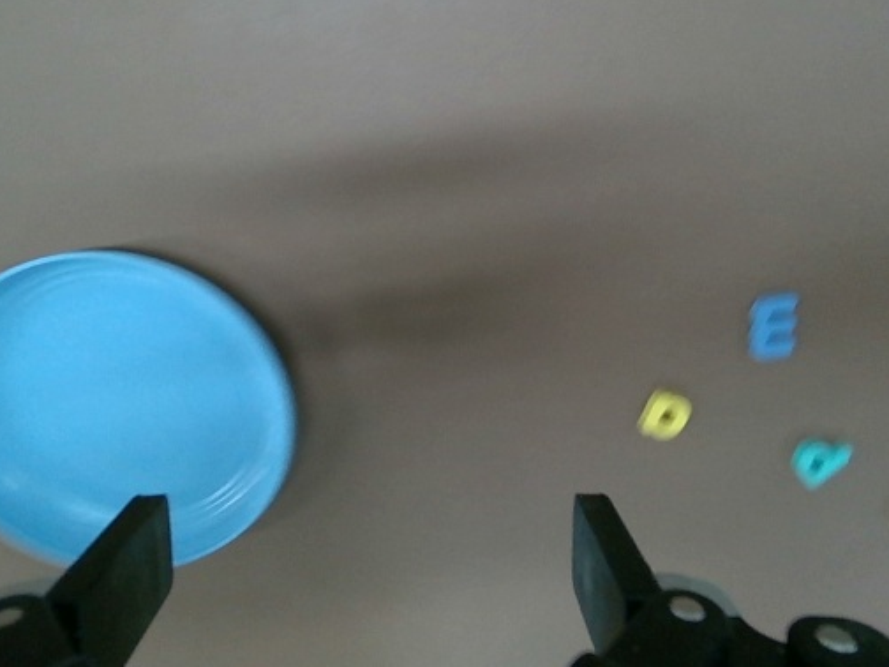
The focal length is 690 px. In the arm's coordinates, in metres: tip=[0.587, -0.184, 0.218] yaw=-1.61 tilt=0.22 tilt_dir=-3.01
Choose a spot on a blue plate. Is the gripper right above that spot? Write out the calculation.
Blue plate: at (90, 380)
Where the gripper would land: (381, 240)
Error right in the image: about -0.170 m
Error up in the image: about -0.075 m
Image right, in the arm's axes = (cos(yaw), sin(yaw)) = (cos(-1.61), sin(-1.61)) = (-0.039, -0.999)
Image up, in the arm's axes = (-sin(yaw), cos(yaw)) = (0.999, -0.039)
Move = error right * image right + error up * image up = -0.170 * (-0.039, -0.999) + (-0.075) * (0.999, -0.039) = (-0.068, 0.173) m
Goal = tip + move = (0.587, -0.184) + (-0.068, 0.173) = (0.519, -0.011) m
Distance to move = sqrt((-0.068)^2 + 0.173^2) = 0.186 m
Lined up (within 0.02 m)? 0.186 >= 0.02, so no
